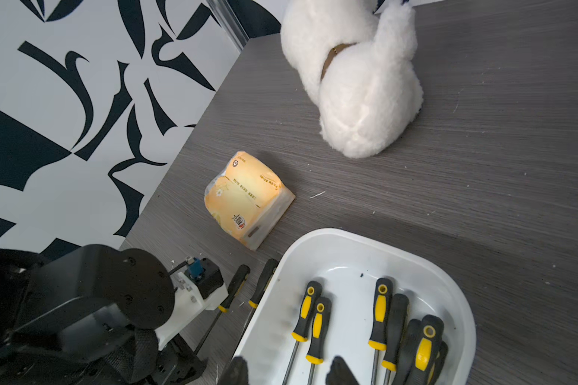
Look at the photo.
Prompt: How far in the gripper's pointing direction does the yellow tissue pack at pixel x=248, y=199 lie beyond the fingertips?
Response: Approximately 26.9 cm.

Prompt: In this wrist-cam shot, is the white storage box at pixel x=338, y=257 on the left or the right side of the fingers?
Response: That's right.

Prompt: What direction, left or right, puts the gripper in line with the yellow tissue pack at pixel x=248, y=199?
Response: The yellow tissue pack at pixel x=248, y=199? left.

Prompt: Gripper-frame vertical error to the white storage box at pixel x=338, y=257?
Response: The up/down move of the end effector in its own frame that lines it up with the white storage box at pixel x=338, y=257 is 6.2 cm down.

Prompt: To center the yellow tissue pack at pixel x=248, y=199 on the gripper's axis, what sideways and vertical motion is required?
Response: Go 6.3 cm to the left and 3.9 cm down.

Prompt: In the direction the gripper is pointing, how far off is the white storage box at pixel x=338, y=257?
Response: Roughly 16.4 cm.

